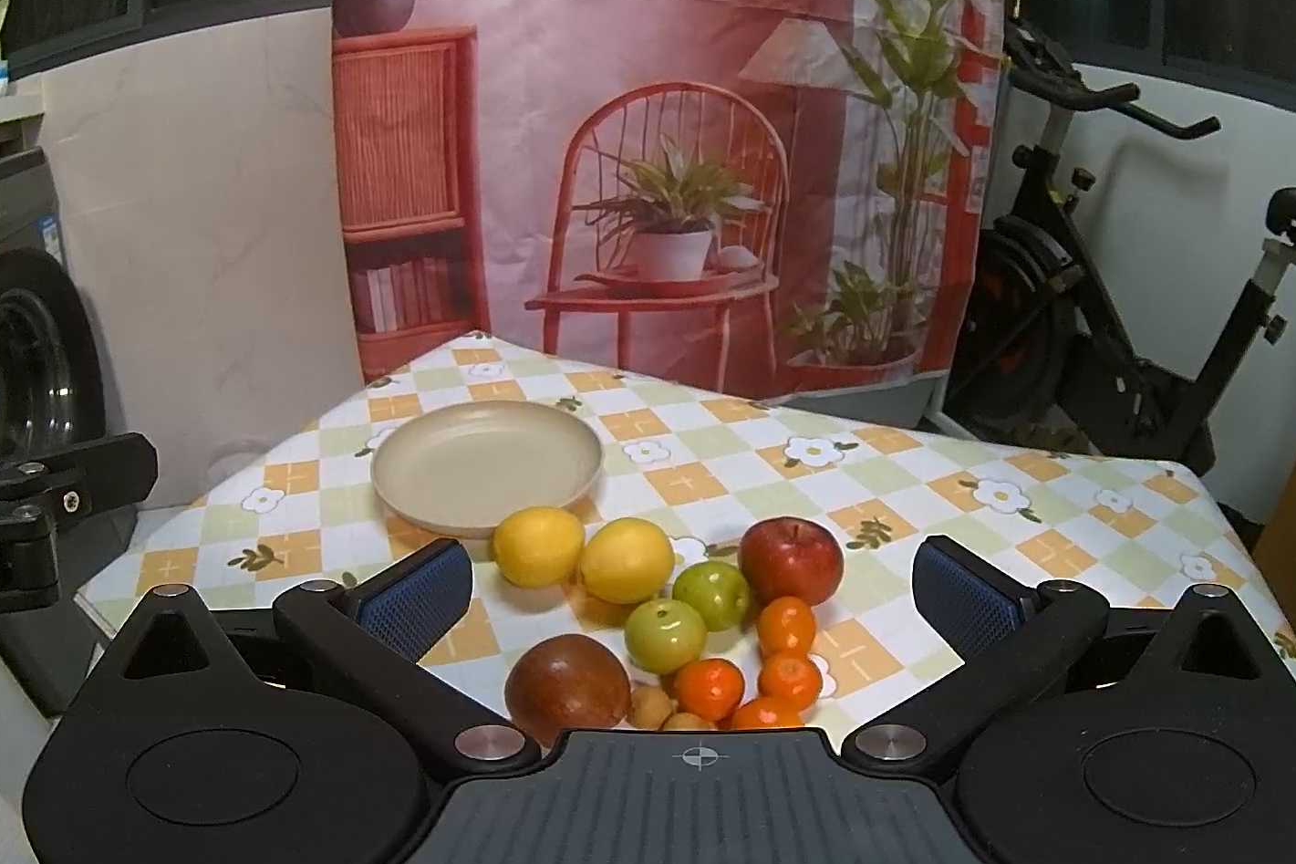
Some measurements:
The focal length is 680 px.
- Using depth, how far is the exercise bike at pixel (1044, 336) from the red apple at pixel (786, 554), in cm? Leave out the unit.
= 119.9
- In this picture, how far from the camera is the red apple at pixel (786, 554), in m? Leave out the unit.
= 0.415
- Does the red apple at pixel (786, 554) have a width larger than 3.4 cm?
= yep
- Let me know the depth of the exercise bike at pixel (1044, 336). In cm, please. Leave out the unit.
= 135.4
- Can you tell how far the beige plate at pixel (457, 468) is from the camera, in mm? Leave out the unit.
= 560
